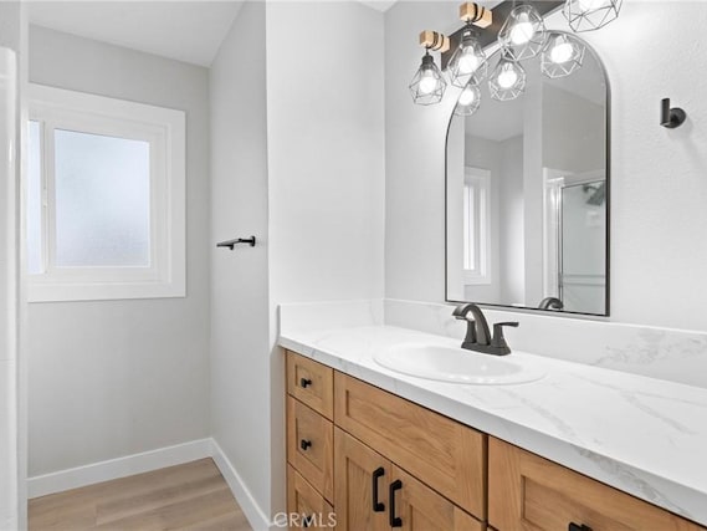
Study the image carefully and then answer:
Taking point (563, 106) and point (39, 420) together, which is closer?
point (563, 106)

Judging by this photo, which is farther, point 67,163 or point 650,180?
point 67,163

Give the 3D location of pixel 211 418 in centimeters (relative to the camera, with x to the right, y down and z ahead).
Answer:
(-85, 91, 247)

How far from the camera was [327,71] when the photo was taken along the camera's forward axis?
180 centimetres

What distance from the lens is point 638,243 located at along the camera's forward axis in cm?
110

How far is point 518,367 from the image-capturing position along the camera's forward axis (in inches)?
45.5

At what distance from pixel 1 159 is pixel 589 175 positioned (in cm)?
180

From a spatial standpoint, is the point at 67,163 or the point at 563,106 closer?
the point at 563,106

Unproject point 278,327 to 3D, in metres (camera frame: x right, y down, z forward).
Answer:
(-0.30, 0.25, 1.67)

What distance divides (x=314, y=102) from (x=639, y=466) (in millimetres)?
1626

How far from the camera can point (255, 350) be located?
179cm

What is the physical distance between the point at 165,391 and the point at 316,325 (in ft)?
3.97

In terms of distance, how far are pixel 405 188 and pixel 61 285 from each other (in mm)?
1801

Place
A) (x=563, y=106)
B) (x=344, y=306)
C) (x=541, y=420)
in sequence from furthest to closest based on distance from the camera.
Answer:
(x=344, y=306) > (x=563, y=106) > (x=541, y=420)

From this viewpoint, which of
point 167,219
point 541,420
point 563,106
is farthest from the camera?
point 167,219

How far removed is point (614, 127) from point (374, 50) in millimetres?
1184

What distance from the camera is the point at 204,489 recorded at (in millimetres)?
2112

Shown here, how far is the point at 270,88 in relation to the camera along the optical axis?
167 cm

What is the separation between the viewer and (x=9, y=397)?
1.31 meters

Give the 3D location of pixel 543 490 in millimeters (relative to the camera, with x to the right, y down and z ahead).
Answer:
(322, 381, 717)

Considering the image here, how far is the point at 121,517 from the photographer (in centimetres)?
187

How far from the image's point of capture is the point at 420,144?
1788mm

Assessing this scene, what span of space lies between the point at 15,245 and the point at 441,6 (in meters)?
1.79
